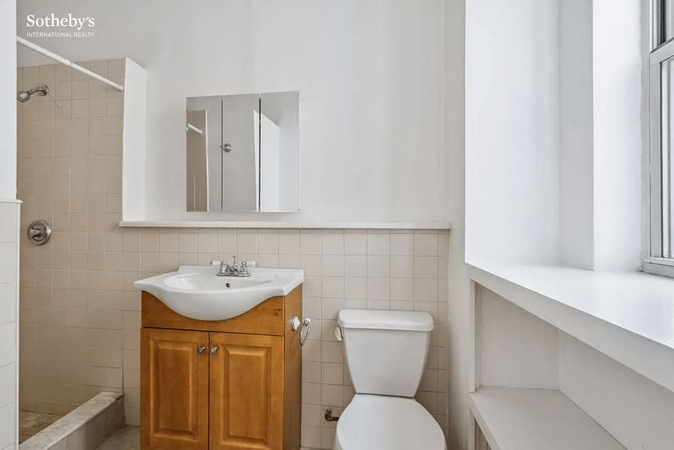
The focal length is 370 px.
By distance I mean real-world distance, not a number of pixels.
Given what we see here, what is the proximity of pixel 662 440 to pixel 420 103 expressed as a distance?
4.94 ft

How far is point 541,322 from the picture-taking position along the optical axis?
1.23 metres

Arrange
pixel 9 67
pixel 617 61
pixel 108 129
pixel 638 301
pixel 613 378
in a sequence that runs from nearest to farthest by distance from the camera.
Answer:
1. pixel 638 301
2. pixel 613 378
3. pixel 617 61
4. pixel 9 67
5. pixel 108 129

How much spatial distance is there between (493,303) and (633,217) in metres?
0.48

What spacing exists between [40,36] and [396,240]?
2.41 meters

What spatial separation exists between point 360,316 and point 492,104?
100 cm

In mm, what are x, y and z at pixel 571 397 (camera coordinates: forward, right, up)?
(1130, 718, -529)

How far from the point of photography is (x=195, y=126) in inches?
77.3

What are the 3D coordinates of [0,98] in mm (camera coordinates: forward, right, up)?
(1280, -1169, 440)

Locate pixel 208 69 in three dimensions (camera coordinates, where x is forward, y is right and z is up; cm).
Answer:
(200, -70, 84)

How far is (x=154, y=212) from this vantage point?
204 cm

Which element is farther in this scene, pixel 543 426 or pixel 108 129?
pixel 108 129

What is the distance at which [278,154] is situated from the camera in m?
1.90

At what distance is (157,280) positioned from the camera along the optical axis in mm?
1636

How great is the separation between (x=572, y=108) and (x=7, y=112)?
195cm

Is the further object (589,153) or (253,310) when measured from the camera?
(253,310)

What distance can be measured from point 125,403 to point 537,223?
2184mm

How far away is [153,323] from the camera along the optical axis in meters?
1.60

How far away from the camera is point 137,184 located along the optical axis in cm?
202

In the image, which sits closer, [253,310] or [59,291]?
[253,310]

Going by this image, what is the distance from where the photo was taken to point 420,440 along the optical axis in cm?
123

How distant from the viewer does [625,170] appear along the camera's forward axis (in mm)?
1079

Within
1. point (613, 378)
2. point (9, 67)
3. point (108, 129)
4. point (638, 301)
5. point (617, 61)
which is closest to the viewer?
point (638, 301)
